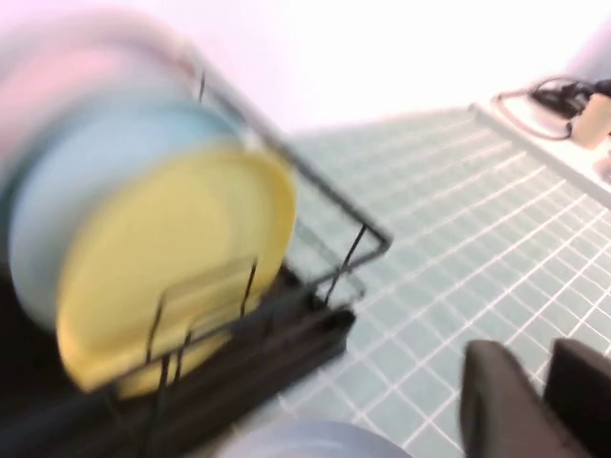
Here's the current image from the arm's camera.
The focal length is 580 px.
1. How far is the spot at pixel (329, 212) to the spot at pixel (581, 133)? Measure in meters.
roughly 0.629 m
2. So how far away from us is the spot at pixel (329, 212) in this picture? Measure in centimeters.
Roughly 70.3 cm from the viewpoint.
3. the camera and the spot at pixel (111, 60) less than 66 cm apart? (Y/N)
Y
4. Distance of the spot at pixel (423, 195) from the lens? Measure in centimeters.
80.9 cm from the camera.
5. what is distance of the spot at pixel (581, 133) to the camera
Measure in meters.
That's 1.079 m.
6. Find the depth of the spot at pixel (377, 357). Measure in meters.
About 0.538 m from the camera.
